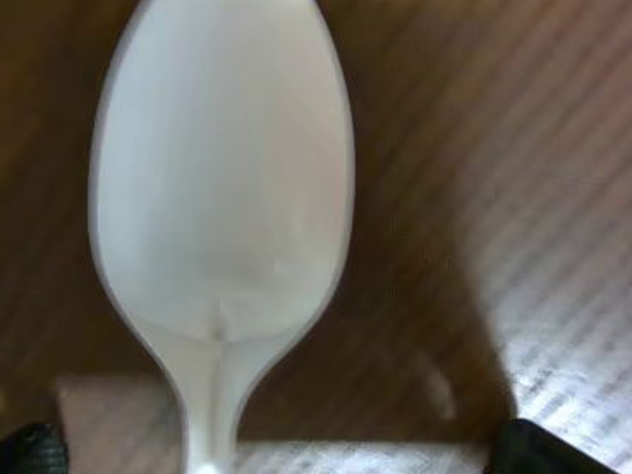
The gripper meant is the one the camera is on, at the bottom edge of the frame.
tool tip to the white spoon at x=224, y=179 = 4.9 cm
